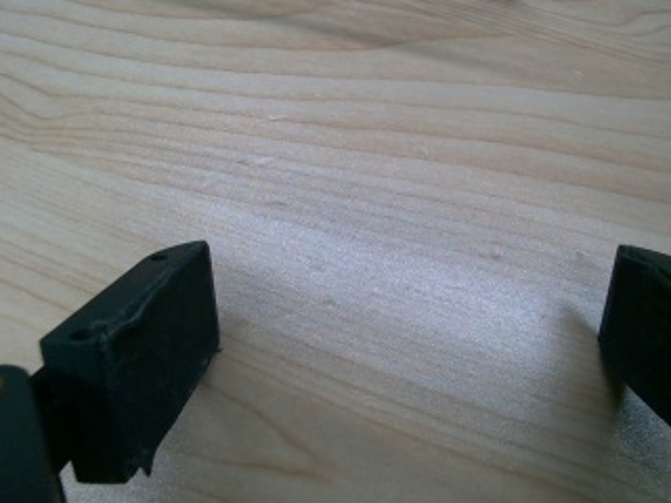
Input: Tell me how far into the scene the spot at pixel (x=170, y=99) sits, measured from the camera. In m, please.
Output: 0.134
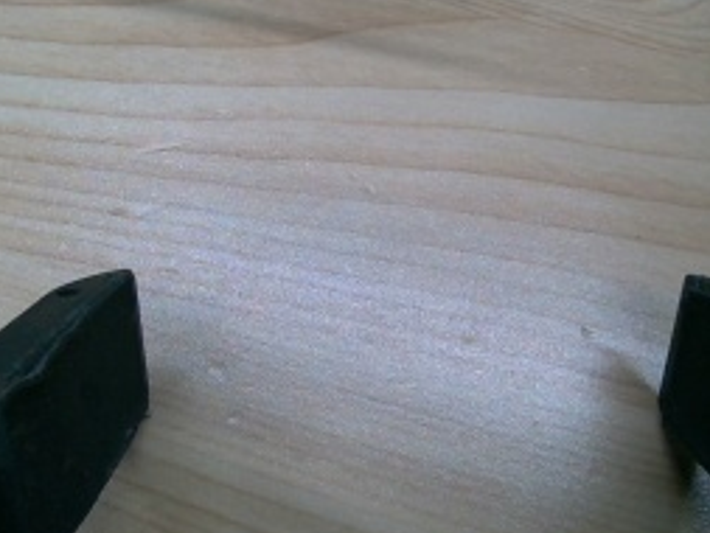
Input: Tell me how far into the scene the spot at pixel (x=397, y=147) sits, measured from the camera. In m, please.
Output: 0.123
